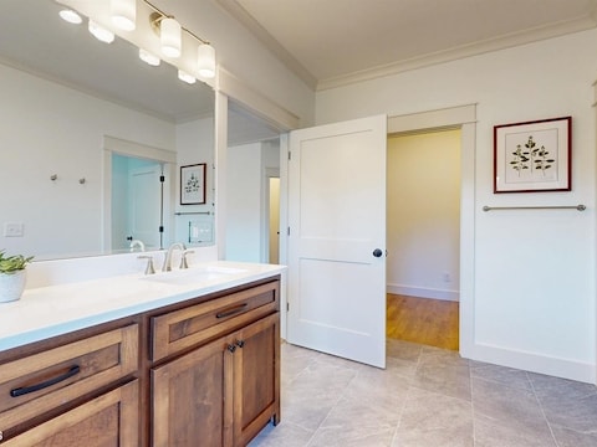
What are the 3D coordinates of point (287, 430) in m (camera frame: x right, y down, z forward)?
(-0.06, 1.10, 1.67)

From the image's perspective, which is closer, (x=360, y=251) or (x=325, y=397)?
(x=325, y=397)

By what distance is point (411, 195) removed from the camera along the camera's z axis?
470cm

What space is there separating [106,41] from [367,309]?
2318 mm

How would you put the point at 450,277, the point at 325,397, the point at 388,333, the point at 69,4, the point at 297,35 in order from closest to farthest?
the point at 69,4 → the point at 325,397 → the point at 297,35 → the point at 388,333 → the point at 450,277

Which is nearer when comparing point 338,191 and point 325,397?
point 325,397

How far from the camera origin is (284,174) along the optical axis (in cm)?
291

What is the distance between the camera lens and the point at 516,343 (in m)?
2.39

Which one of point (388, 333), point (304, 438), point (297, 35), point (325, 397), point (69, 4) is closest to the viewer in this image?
point (69, 4)

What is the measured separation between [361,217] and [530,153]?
1.31 m

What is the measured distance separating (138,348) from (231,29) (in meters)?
2.06

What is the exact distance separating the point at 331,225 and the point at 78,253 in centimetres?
178

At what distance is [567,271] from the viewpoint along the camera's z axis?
225cm

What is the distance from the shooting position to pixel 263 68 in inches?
96.3

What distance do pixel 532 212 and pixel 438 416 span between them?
5.28 ft

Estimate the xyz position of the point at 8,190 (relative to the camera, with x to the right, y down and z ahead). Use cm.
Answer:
(-106, -12, 114)

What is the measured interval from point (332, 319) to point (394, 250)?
2.52 m

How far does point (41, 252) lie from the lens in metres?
1.22

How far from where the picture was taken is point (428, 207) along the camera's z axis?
458 centimetres

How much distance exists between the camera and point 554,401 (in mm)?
1943

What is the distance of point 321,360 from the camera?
2.54 m

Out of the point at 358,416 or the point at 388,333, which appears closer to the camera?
the point at 358,416

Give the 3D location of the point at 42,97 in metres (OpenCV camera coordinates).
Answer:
(-1.01, -0.50, 1.24)
